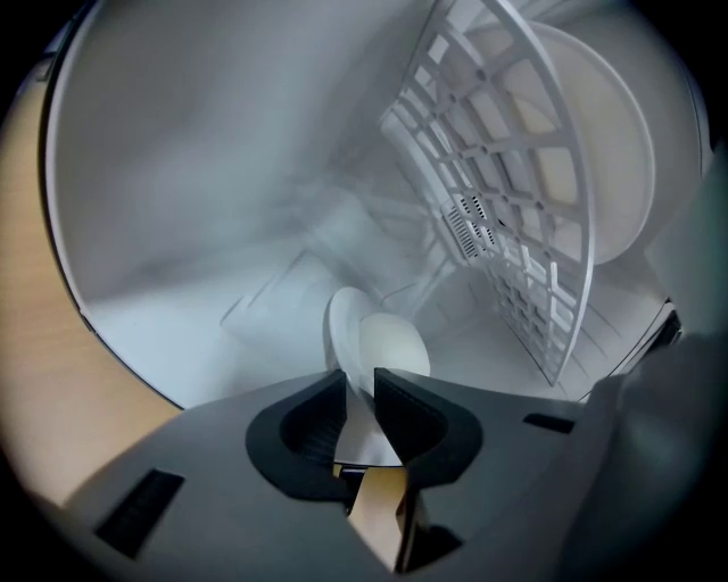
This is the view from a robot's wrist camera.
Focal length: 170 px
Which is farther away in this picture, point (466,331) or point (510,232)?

point (466,331)

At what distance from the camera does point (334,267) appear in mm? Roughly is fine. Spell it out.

two hundred four millimetres

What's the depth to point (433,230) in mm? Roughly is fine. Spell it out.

two hundred six millimetres

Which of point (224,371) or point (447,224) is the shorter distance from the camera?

point (224,371)

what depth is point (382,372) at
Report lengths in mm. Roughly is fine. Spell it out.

ninety-four millimetres

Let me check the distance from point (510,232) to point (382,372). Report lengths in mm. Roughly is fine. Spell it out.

one hundred thirty-nine millimetres

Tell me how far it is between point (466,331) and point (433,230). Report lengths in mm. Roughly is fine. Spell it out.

two hundred one millimetres

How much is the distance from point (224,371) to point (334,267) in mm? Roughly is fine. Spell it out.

one hundred fifty-nine millimetres

